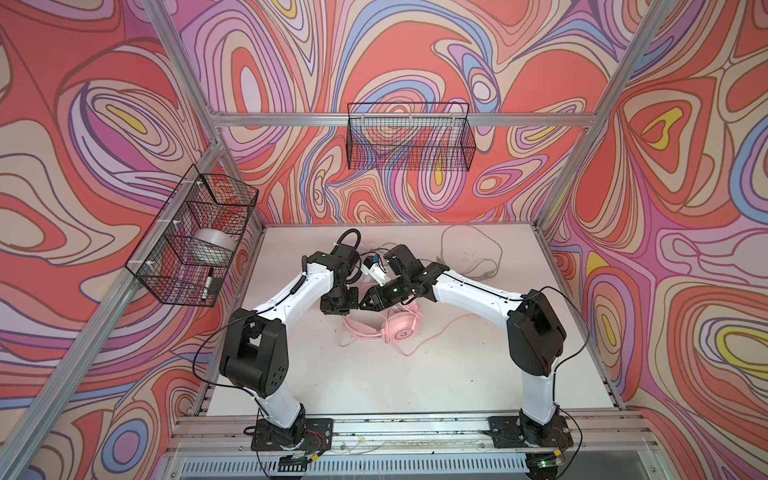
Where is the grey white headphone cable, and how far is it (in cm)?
(501, 256), 114.1 cm
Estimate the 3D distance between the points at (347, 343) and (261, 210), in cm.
67.9
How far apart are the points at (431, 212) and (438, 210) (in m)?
0.03
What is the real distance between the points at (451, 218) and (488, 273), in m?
0.31
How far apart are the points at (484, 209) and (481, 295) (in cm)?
76.4
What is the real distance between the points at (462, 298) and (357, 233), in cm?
35.4
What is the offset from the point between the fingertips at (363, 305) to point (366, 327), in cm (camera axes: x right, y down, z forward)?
1.3, 5.2, -3.8
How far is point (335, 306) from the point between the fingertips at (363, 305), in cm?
9.5
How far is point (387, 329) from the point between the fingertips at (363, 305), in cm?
10.5
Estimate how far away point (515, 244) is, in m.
1.19
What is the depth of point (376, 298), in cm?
74.5
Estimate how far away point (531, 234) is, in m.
1.22
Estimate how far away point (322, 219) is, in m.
1.25
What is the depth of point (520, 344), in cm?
50.6
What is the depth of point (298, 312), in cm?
53.5
